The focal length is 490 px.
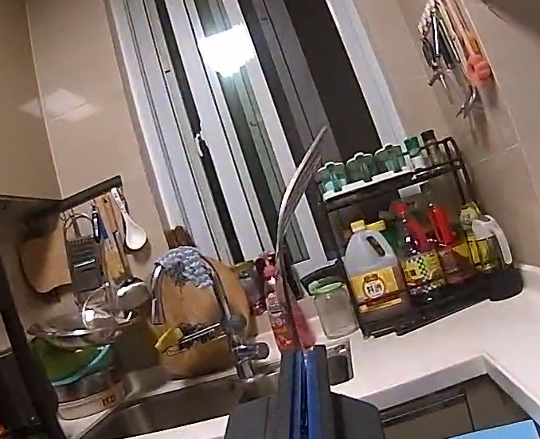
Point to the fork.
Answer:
(295,207)

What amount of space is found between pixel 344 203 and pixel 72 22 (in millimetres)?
1129

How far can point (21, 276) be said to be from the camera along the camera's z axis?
57.54 inches

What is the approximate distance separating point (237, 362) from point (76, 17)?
4.142ft

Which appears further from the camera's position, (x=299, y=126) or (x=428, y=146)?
(x=299, y=126)

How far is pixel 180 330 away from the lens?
47.51 inches

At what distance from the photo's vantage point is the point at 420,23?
1.204 meters

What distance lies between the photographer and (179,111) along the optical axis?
5.184 ft

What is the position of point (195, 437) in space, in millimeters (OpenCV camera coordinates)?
(-144, 403, 843)

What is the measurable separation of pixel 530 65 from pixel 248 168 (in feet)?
2.992

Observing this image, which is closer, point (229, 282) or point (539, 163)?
point (539, 163)

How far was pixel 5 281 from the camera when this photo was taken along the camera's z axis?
2.793 ft

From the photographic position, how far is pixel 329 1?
1470mm

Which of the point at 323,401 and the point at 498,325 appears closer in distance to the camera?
the point at 323,401

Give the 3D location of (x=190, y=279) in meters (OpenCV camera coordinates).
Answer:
(-0.197, 0.147, 1.199)

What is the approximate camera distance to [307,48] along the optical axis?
1.495 m

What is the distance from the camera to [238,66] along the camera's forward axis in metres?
1.539

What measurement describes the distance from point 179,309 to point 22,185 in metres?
0.600
